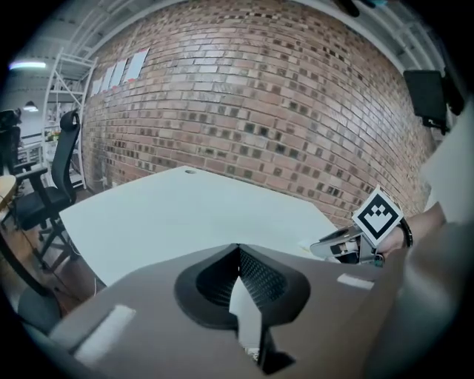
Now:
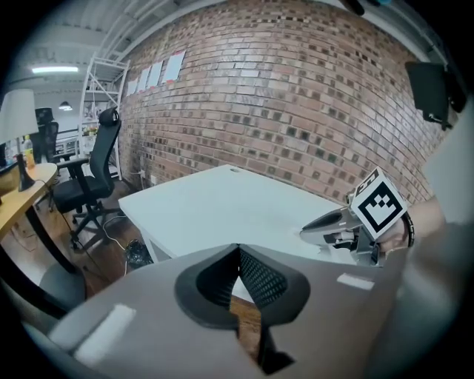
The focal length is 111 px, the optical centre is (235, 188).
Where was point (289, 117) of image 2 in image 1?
[247, 112]
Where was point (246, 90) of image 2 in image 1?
[204, 86]
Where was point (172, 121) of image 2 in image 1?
[131, 122]
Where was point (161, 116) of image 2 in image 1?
[120, 117]
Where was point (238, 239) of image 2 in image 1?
[158, 253]
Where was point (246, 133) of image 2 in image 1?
[203, 131]
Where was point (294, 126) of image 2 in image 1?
[252, 121]
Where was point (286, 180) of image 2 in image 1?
[246, 179]
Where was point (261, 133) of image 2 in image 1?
[218, 131]
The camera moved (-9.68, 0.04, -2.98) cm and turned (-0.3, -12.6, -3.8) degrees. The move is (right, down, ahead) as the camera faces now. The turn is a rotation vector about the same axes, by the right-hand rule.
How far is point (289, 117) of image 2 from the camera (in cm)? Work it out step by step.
Match in image 1: (247, 112)
Lens distortion: too large to triangulate
Depth ≈ 50.7 cm
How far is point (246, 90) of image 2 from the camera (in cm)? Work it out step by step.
Match in image 1: (204, 86)
Lens distortion: too large to triangulate
Depth ≈ 52.8 cm
